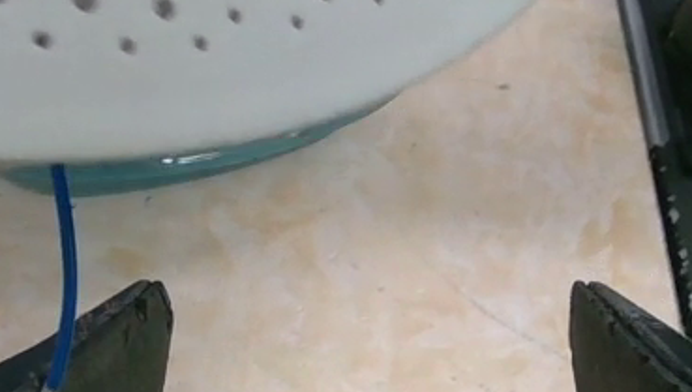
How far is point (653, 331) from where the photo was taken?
12.0 cm

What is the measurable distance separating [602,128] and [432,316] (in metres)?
0.172

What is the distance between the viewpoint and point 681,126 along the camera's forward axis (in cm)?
47.2

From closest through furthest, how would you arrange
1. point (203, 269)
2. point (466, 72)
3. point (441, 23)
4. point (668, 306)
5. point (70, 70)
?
point (70, 70), point (441, 23), point (203, 269), point (668, 306), point (466, 72)

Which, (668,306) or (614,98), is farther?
(614,98)

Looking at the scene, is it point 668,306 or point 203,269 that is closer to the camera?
point 203,269

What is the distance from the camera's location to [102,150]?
0.208 ft

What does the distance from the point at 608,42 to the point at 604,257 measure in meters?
0.165

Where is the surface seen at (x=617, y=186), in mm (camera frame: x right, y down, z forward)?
(153, -5, 452)

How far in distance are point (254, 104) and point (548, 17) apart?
483 mm

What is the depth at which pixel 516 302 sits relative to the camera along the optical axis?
0.399 m

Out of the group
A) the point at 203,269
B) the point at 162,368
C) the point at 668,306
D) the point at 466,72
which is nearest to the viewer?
the point at 162,368

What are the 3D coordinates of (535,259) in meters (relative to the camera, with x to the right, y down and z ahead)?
(0.098, 0.033, 0.416)

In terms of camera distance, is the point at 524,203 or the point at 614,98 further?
the point at 614,98

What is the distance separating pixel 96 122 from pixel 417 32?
0.113ft

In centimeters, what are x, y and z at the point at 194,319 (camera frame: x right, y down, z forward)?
(-6.8, 5.6, 36.5)

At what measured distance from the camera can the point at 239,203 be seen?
0.403m

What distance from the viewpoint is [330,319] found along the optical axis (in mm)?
377

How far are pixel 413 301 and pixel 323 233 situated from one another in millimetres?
55

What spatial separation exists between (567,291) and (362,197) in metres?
0.114

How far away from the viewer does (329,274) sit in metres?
0.390

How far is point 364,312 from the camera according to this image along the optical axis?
0.382 m

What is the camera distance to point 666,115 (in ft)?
1.591
